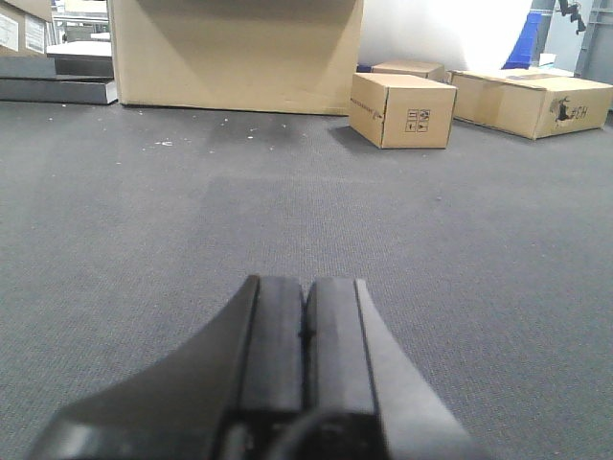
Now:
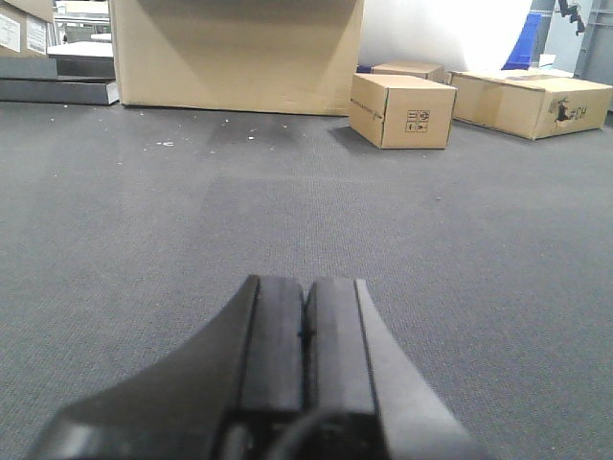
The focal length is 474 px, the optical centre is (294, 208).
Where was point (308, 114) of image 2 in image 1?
[308, 114]
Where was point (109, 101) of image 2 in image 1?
[108, 100]
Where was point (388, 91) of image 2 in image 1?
[388, 90]
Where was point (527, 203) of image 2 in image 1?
[528, 203]
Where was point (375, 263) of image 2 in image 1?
[376, 263]
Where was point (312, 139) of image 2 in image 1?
[312, 138]
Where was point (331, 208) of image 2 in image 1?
[331, 208]
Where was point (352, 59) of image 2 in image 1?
[352, 59]
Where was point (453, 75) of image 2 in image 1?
[453, 74]
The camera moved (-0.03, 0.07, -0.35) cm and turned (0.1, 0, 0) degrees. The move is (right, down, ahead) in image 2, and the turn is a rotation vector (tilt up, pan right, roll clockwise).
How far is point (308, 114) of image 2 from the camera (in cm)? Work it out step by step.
Match in image 1: (308, 114)
Lens distortion: small
With the camera's turn undone = (308, 114) rotated by (-0.1, 0, 0) degrees = (308, 115)
Shift in y = 115 - 114 = 1 px, too small to triangulate
Estimated depth ≈ 92.1 cm
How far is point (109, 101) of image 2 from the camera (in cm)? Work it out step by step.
Match in image 1: (108, 100)
Lens distortion: small
With the camera's turn undone = (108, 100) rotated by (-0.1, 0, 0) degrees = (108, 101)
Shift in x = 108 - 109 = -1 px, too small to triangulate
Estimated depth ≈ 87.5 cm
